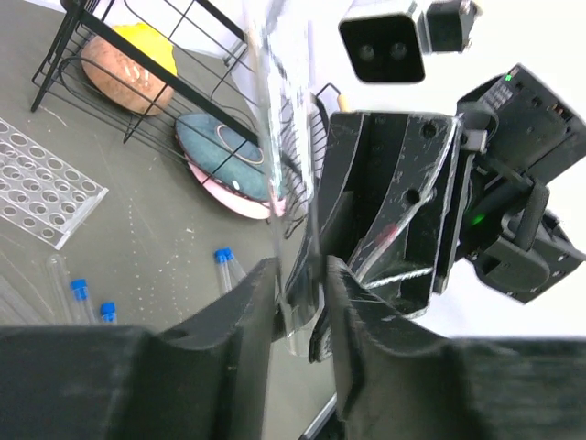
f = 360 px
Is the test tube at (218, 256) left or right of the gripper, and by how much, in m? A rough figure will do.

0.12 m to the left

fingertips to the test tube at (218, 256), forward component along the gripper's pointing direction only, in m? A rough figure will do.

~0.21 m

